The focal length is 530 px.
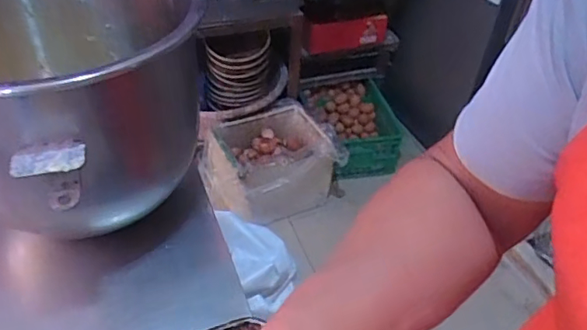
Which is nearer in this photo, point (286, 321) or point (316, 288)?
point (286, 321)

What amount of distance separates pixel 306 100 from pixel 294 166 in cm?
61.5

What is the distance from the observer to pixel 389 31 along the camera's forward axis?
2.171 metres

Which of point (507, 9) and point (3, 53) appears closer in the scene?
point (3, 53)

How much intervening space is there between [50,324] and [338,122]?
5.237ft

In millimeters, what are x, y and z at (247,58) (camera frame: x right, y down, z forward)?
(-159, -366, 1813)

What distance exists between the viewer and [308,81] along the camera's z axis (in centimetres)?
211.1

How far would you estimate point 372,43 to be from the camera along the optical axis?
2.148m

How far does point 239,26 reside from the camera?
1.709m

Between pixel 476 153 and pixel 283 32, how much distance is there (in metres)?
1.558

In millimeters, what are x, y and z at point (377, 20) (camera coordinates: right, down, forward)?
(333, -577, 2126)

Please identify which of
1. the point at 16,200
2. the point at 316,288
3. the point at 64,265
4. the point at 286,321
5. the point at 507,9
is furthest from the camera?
the point at 507,9

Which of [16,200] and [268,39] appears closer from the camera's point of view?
[16,200]

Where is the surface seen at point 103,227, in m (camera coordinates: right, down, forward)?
(-0.227, 0.075, 0.619)

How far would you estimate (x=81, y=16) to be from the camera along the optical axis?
29.24 inches

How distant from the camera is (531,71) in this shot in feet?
1.034

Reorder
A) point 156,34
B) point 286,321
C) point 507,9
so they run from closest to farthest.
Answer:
point 286,321 → point 156,34 → point 507,9

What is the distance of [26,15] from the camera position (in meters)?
0.706

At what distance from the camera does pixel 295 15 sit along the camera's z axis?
71.34 inches

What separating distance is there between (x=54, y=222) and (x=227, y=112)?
1.242 meters

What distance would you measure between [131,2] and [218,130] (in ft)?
3.491

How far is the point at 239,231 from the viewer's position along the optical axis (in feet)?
3.197

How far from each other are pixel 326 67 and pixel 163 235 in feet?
4.997
